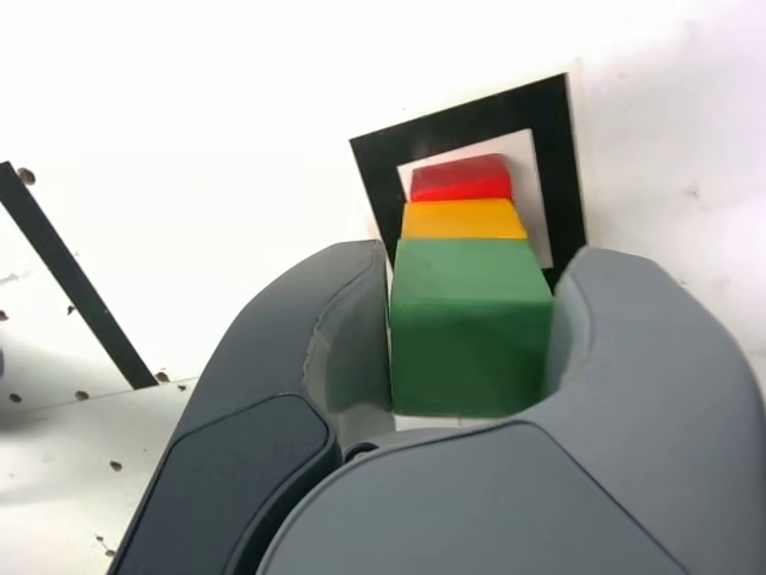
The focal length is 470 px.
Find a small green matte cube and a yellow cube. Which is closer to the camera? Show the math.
Small green matte cube: at (472, 302), depth: about 11.2 cm
Yellow cube: at (461, 218), depth: about 16.2 cm
Depths: 11.2 < 16.2
Closer: small green matte cube
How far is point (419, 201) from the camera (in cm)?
18.6
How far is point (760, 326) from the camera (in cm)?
24.1
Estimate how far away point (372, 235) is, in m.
0.238
